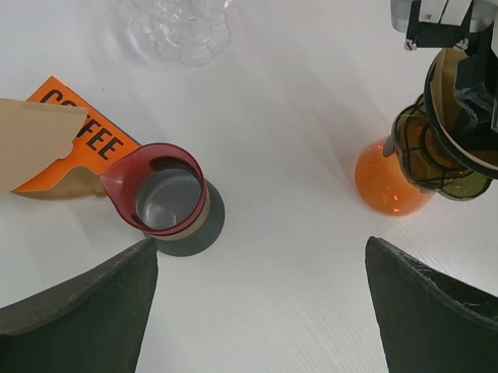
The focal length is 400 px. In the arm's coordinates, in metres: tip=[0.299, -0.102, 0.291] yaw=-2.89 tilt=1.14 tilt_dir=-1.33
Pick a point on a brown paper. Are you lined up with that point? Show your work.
Brown paper: pixel (16, 137)
Going straight down, the gripper lands at: (257, 282)
Gap right in the image ≈ -0.236 m
Gap up in the image ≈ 0.135 m
Image right, in the arm's axes = (cos(yaw), sin(yaw)) = (cos(-2.89), sin(-2.89)) = (-0.969, -0.249)
Image up, in the arm's axes = (-sin(yaw), cos(yaw)) = (0.249, -0.969)
Move = gap right · image right + gap up · image up = -0.236 · (-0.969, -0.249) + 0.135 · (0.249, -0.969) = (0.262, -0.072) m
New position = tip + move = (0.299, -0.102) + (0.262, -0.072) = (0.561, -0.174) m
Distance to move = √(0.262² + (-0.072)²) = 0.272 m
Lined up (within 0.02 m)? 0.272 ≥ 0.02, so no
